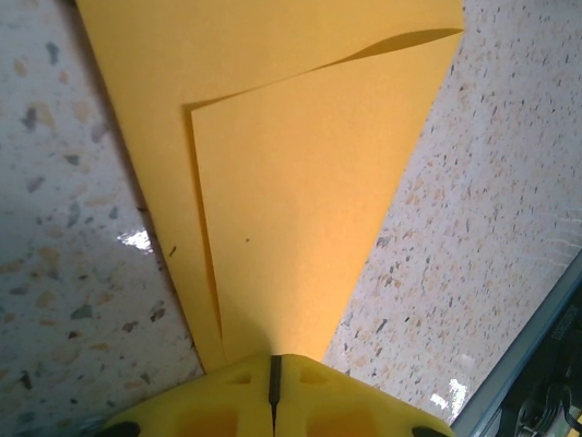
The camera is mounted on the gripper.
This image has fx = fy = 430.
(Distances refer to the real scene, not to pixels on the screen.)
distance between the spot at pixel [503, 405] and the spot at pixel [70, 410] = 28.8 cm
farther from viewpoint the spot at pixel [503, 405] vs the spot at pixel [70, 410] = the spot at pixel [503, 405]
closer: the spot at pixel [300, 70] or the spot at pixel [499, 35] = the spot at pixel [300, 70]
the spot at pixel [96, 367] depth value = 6.3 cm
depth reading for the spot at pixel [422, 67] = 10.5 cm
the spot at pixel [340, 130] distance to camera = 8.8 cm
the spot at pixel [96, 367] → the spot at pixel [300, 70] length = 6.0 cm
